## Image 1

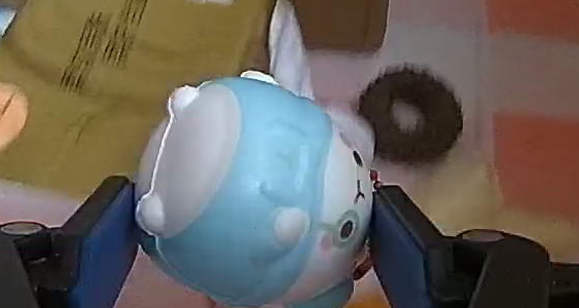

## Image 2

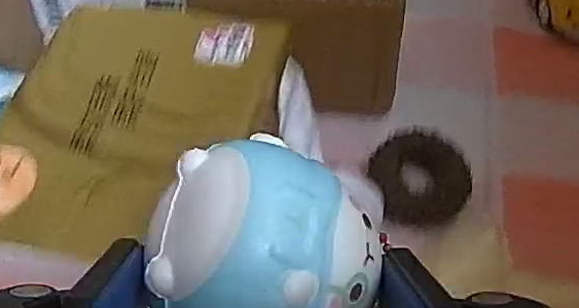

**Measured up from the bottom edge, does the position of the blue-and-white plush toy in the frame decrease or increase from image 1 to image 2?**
Decrease

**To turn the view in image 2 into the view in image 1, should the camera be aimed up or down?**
Down

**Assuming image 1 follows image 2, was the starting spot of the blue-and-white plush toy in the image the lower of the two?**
Yes

